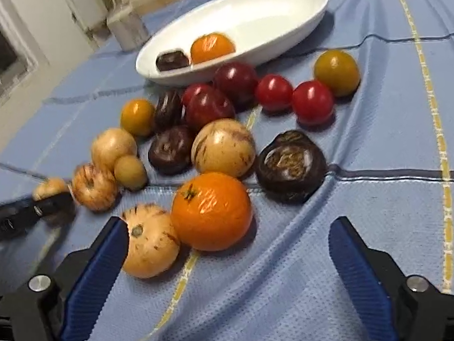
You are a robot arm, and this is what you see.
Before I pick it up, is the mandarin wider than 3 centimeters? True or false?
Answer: True
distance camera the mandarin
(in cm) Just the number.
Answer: 15.9
